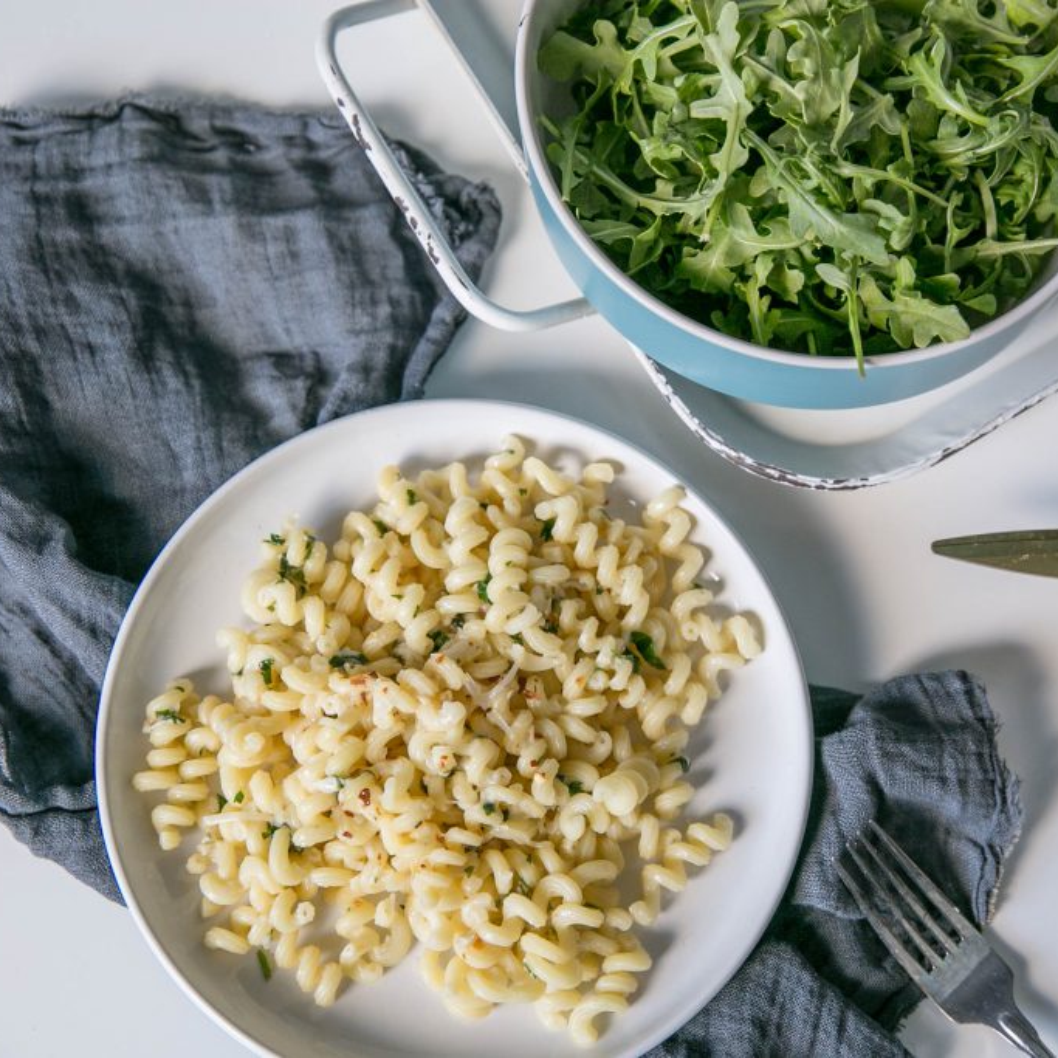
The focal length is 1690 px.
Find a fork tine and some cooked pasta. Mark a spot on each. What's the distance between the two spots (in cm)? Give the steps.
Fork tine: pixel (896, 905), depth ≈ 56.7 cm
Cooked pasta: pixel (457, 742), depth ≈ 55.1 cm
Difference in the image plane ≈ 15.6 cm
Depth difference = 56.7 − 55.1 = 1.6 cm
Total distance = √(difference in the image plane² + depth difference²) = √(15.6² + 1.6²) = 15.7 cm
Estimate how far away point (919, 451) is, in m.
0.576
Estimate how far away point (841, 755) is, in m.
0.571
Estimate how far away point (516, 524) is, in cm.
57.8
